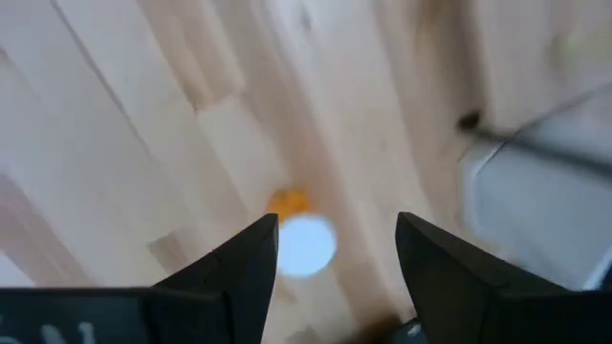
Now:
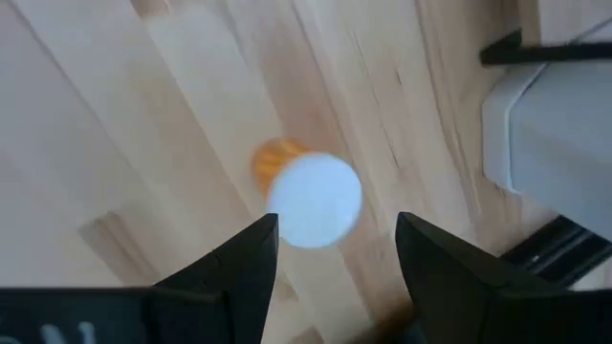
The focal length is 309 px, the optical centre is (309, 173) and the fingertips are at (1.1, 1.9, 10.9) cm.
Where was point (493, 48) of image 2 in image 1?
[464, 122]
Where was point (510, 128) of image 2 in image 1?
[475, 188]
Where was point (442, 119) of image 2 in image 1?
[421, 174]
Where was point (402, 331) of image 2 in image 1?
[390, 335]
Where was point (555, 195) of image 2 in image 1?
[516, 246]
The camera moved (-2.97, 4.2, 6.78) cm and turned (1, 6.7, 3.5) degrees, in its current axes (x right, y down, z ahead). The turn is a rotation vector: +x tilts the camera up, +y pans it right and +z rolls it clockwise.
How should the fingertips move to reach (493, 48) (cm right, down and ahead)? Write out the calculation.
Match in image 1: (464, 122)
Lens distortion: small
Without the rotation = (464, 122) rotated by (-1, -6.7, -3.5) degrees = (418, 122)
Disparity in x = 418 - 493 = -75 px
Pixels from centre = 418 - 309 = 109 px
Depth = (focal length × move right - pixels from centre × move ahead) / disparity = (309 × (-2.97) - 109 × 6.78) / (-75) = (-917.73 - 739.02) / (-75) = -1656.75 / (-75) = 22.1 cm
Right of the camera ≈ 13.3 cm
Down from the camera ≈ -9.1 cm
From the fingertips = (right, down, depth) - fingertips = (13.3, -9.1, 22.1) - (1.1, 1.9, 10.9) = (12.2, -11.0, 11.2) cm
Would closing now pinch that exact spot? no
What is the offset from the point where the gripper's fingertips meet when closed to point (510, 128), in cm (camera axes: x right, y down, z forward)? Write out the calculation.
Match in image 1: (475, 188)
Lens distortion: small
Without the rotation = (475, 188) rotated by (-1, -6.7, -3.5) degrees = (432, 184)
Disparity in x = 432 - 510 = -78 px
Pixels from centre = 432 - 309 = 123 px
Depth = (focal length × move right - pixels from centre × move ahead) / disparity = (309 × (-2.97) - 123 × 6.78) / (-78) = (-917.73 - 833.94) / (-78) = -1751.67 / (-78) = 22.5 cm
Right of the camera = (x - centre x) × depth / focal length = (510 - 309) × 22.5 / 309 = 14.6 cm
Down from the camera = (y - centre y) × depth / focal length = (128 - 173) × 22.5 / 309 = -3.3 cm
From the fingertips = (right, down, depth) - fingertips = (14.6, -3.3, 22.5) - (1.1, 1.9, 10.9) = (13.5, -5.2, 11.6) cm
Would closing now pinch that exact spot? no
